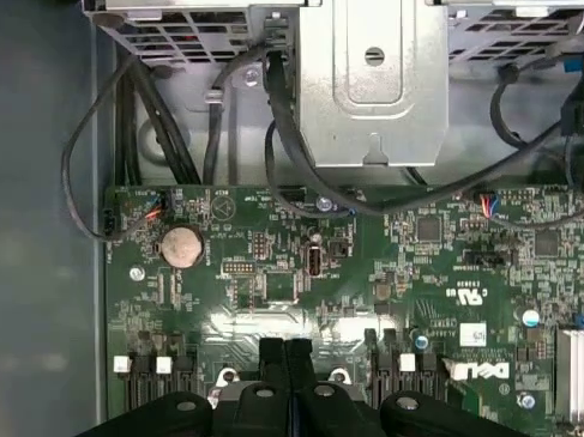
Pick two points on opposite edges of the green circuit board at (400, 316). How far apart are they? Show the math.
True size ~ 22.8 cm
Endpoints: (106, 292), (559, 330)
Apparent size = sqrt((559 - 106)**2 + (330 - 292)**2) = 455 px
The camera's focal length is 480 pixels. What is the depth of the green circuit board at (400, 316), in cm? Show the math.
Depth = focal length * true size / apparent size = 480 * 22.8 / 455 = 24.1 cm
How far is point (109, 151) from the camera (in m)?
0.248
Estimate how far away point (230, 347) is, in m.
0.239
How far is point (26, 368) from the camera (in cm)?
16.7
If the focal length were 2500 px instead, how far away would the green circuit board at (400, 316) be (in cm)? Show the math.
Depth = focal length * true size / apparent size = 2500 * 22.8 / 455 = 125.3 cm
